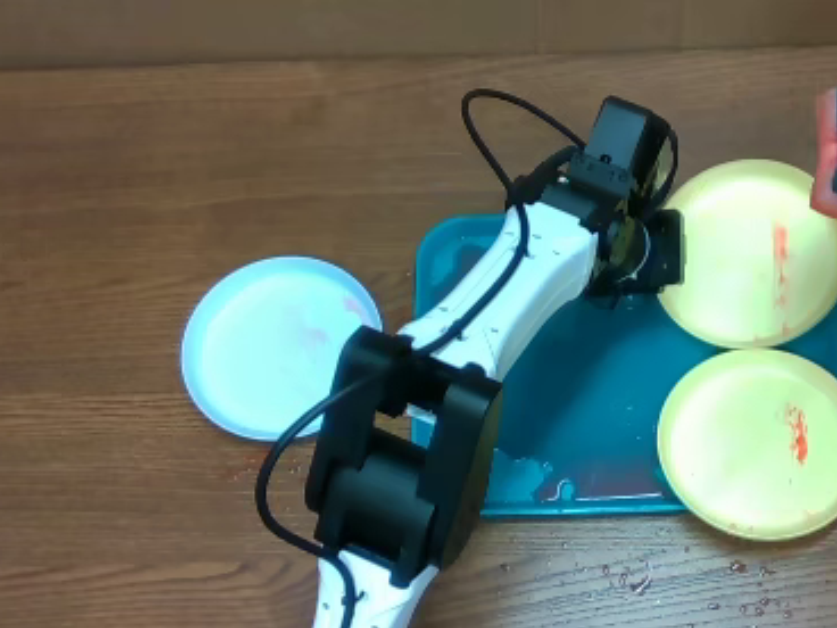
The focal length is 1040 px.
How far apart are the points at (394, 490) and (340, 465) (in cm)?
3.6
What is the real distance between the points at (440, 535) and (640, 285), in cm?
37.8
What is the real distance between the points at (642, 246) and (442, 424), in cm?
35.0
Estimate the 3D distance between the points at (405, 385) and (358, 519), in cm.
8.2
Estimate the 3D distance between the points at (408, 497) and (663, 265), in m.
0.382
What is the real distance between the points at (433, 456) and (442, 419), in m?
0.022
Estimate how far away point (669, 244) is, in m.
0.882
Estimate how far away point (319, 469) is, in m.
0.595
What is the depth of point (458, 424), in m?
0.564
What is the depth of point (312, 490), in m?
0.600
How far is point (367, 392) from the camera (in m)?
0.575
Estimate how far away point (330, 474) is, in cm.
60.1
